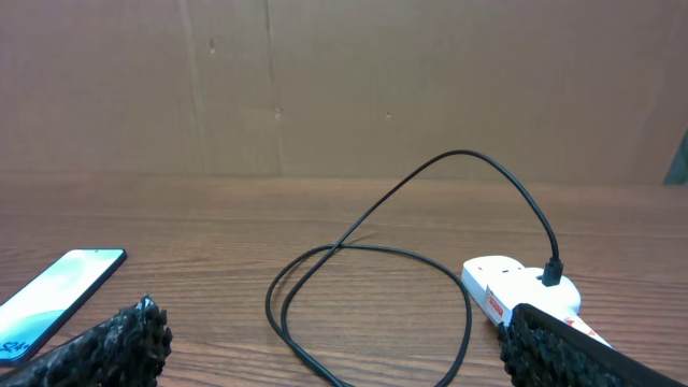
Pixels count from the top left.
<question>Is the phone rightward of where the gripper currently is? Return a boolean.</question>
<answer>False</answer>
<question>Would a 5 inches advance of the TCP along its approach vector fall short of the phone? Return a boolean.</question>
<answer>True</answer>
